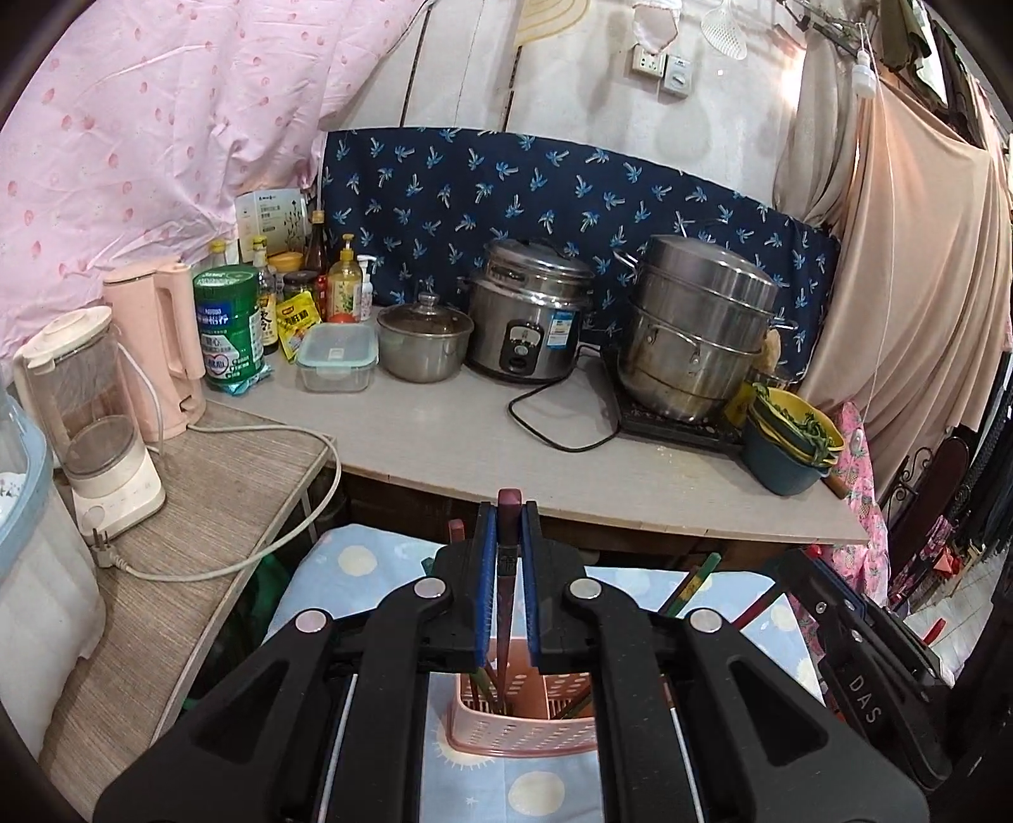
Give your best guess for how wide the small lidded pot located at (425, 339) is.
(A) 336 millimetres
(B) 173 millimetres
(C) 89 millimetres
B
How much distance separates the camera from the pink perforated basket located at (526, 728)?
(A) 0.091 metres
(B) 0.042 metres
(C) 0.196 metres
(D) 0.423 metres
C
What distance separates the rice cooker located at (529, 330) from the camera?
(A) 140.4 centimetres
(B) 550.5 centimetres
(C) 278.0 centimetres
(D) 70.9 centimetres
D
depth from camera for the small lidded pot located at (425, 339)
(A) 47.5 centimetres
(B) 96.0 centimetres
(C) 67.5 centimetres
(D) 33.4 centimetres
C
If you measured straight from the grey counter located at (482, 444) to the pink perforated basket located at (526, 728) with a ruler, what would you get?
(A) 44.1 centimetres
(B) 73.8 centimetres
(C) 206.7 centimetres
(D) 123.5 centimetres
A
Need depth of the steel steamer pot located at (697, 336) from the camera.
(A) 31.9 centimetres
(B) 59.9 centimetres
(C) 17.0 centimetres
B
